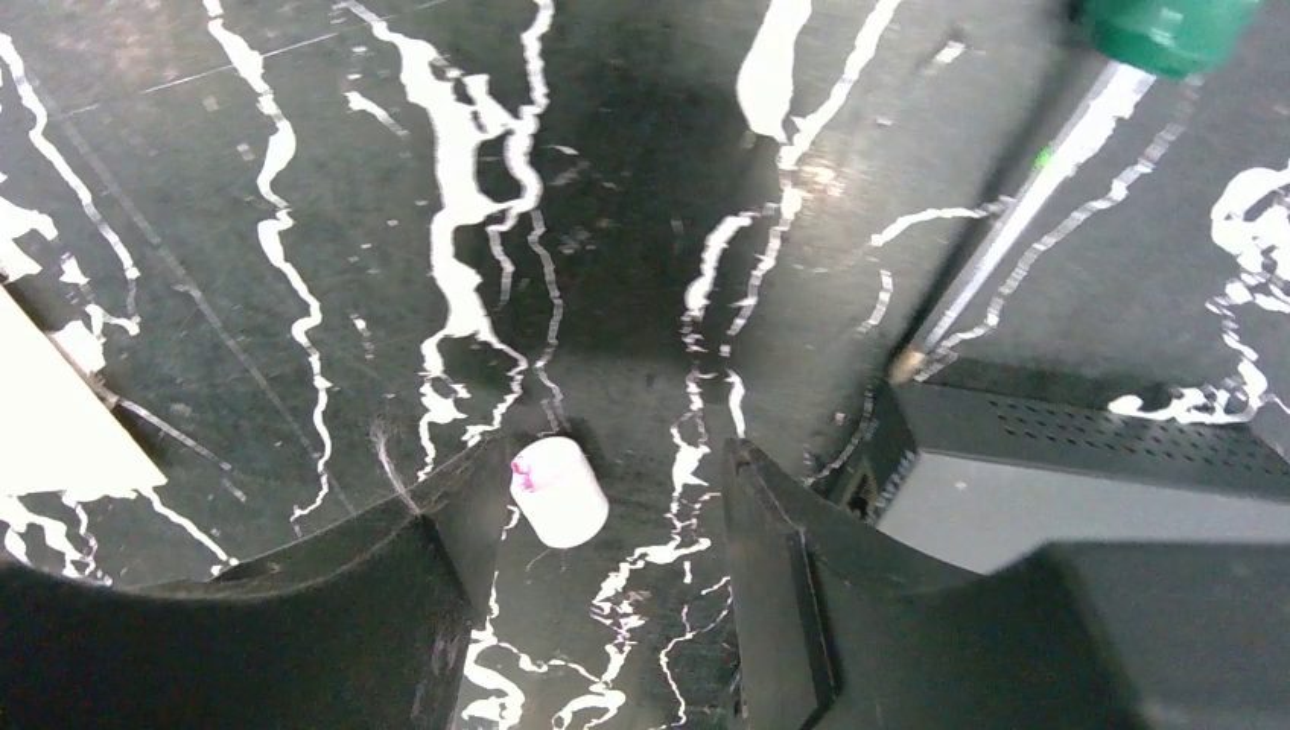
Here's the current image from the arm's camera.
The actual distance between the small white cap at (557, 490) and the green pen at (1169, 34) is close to 14.6 cm.
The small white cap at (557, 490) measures 2.1 cm across.
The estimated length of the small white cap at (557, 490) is 3.0 cm.
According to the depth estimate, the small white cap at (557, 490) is 16.8 cm from the camera.
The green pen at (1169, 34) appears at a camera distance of 9.5 cm.
